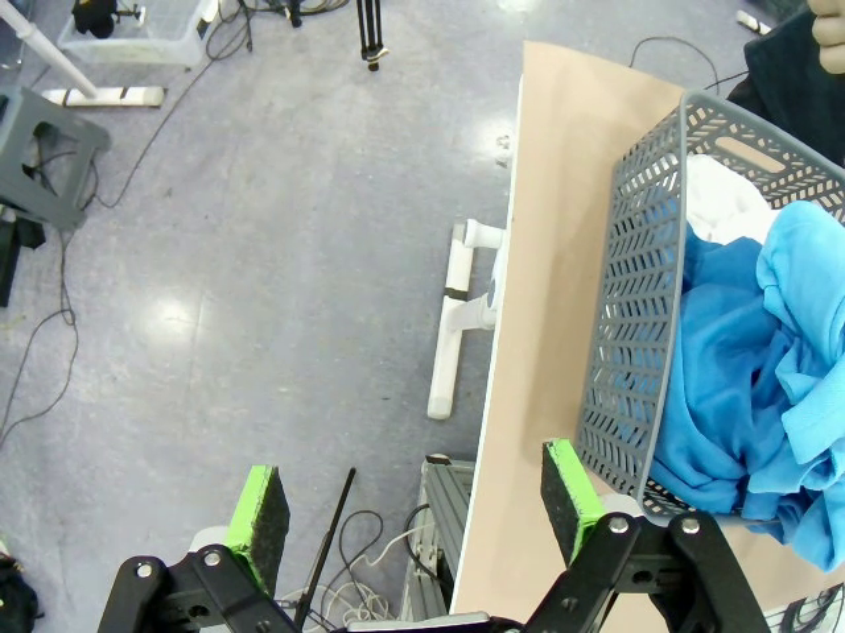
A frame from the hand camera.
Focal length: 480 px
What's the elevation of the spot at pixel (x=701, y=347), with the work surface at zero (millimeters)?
131 mm
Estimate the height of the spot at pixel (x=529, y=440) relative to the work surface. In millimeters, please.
0 mm
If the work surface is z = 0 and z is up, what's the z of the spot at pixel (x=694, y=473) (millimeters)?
132 mm
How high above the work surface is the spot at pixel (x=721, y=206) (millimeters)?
60 mm
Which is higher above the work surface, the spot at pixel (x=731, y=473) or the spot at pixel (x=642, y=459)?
the spot at pixel (x=731, y=473)
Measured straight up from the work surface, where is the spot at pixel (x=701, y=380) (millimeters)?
137 mm
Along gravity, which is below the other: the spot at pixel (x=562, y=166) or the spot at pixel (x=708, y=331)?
the spot at pixel (x=562, y=166)
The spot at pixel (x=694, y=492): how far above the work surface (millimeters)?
127 mm
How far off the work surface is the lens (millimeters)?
378 mm
